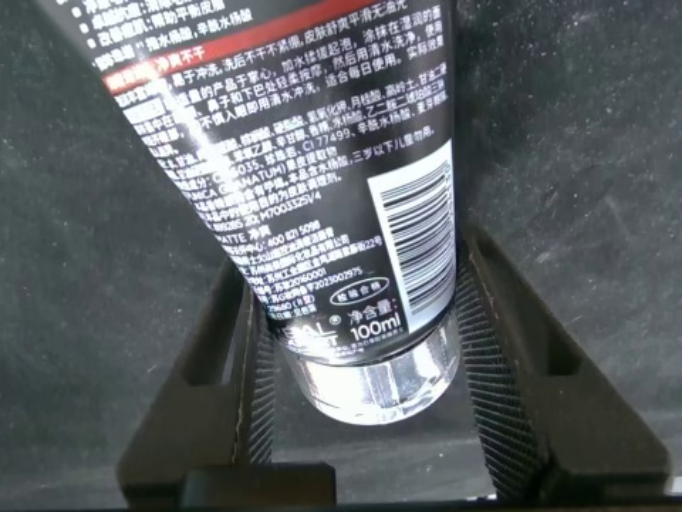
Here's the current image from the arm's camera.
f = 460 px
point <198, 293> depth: 139 mm
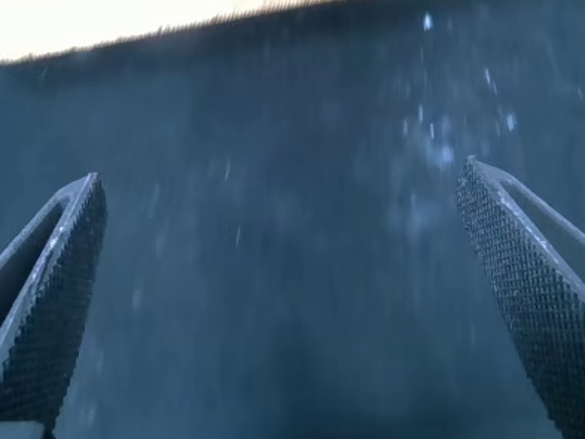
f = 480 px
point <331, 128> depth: 329 mm
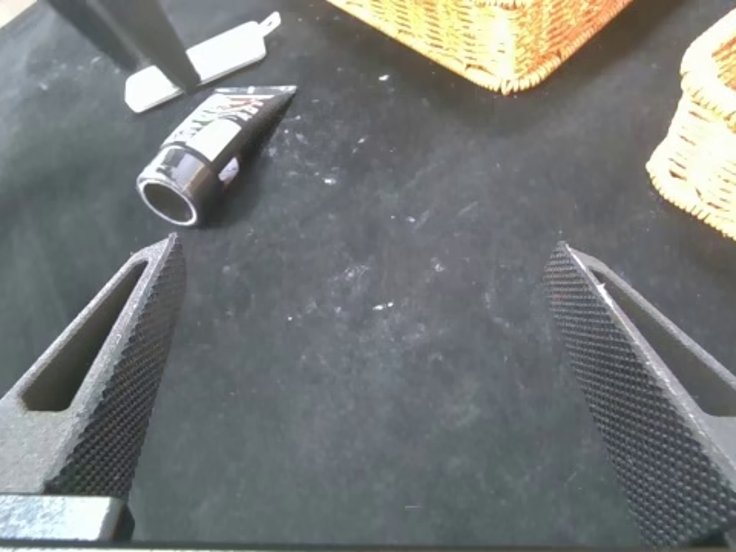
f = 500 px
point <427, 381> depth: 249 mm
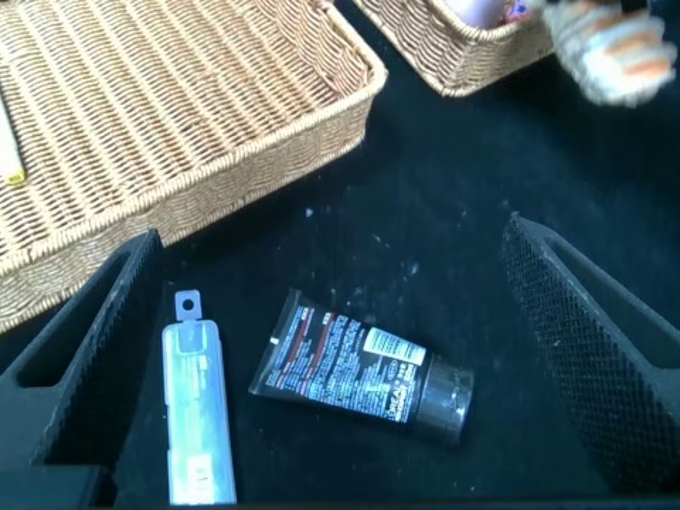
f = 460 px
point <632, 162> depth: 433 mm
